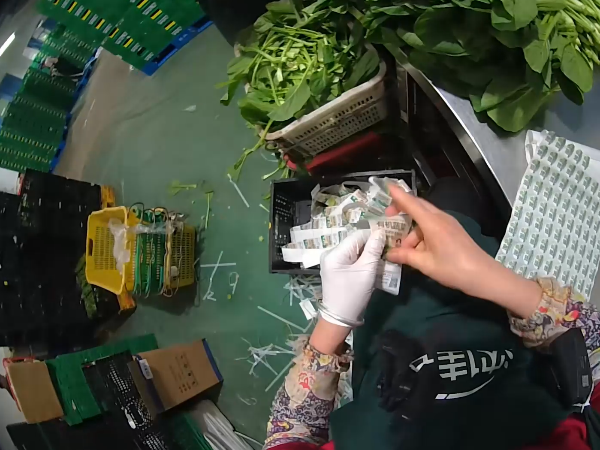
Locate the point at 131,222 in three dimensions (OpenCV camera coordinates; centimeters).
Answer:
(-83.3, -1.8, 110.1)

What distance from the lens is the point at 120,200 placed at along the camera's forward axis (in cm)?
207.2

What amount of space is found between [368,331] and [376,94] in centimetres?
64.9

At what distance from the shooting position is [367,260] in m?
0.267

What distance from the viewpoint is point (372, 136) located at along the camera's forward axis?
0.924 metres

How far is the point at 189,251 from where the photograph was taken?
59.13 inches

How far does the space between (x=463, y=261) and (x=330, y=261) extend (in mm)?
134

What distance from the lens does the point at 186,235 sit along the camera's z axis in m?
1.482

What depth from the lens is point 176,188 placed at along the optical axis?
1.674 metres

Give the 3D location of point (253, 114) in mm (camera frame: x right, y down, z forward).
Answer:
(-141, -319, 711)

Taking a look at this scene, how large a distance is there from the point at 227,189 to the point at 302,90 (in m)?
0.913

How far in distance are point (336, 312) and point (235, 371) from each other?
1.399m

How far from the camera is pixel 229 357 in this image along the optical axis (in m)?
1.407

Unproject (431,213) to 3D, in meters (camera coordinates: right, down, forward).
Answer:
(0.132, -0.012, 0.242)

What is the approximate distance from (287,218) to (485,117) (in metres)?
0.997

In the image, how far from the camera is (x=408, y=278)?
37.8 centimetres

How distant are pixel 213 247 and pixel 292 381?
1.289m

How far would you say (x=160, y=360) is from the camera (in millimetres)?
1113
